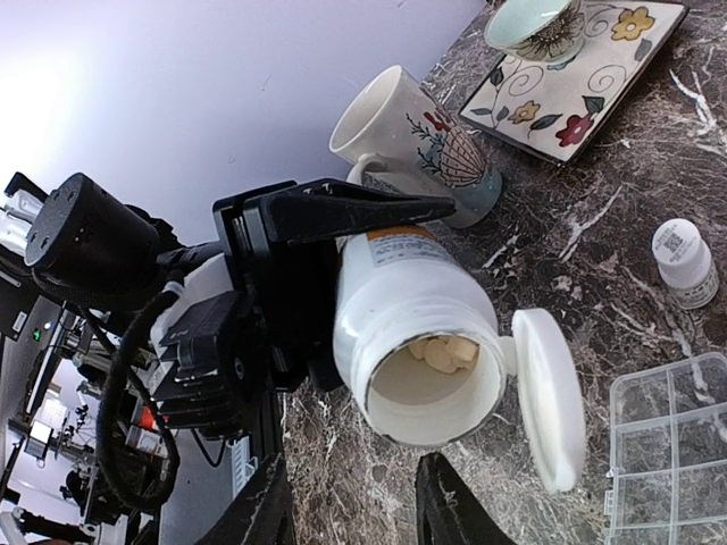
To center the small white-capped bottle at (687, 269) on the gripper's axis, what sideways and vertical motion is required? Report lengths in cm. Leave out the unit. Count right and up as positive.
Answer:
(15.0, 3.3)
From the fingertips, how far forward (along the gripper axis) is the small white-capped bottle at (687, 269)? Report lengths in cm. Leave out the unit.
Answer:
5.7
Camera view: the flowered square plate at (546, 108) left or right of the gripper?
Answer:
right
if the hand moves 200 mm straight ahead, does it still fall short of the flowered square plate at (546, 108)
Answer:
Yes.
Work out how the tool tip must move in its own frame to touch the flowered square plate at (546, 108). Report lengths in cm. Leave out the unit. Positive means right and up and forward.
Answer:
(17.8, 9.2, 28.2)
